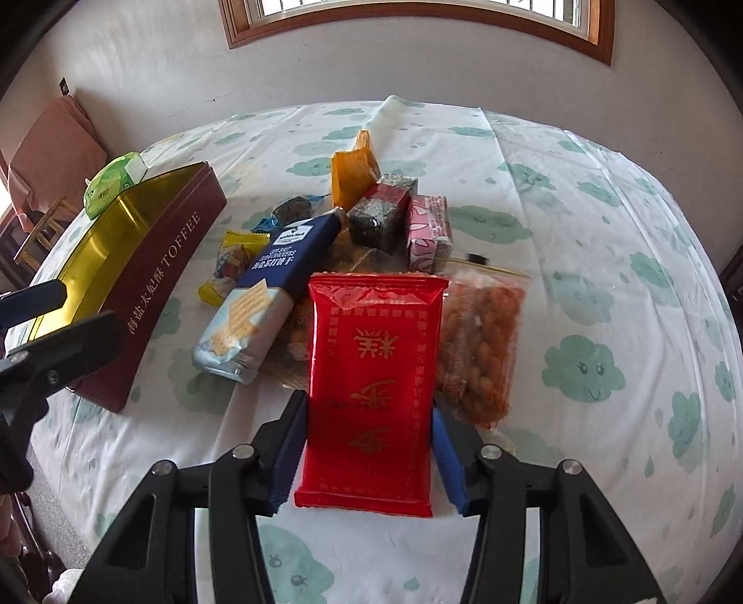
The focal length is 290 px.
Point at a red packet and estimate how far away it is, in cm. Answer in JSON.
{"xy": [374, 372], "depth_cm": 11.1}
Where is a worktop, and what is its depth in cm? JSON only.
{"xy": [604, 279], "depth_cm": 16.5}
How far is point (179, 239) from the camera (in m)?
0.195
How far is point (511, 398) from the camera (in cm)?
13.2
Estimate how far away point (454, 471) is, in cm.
7.5
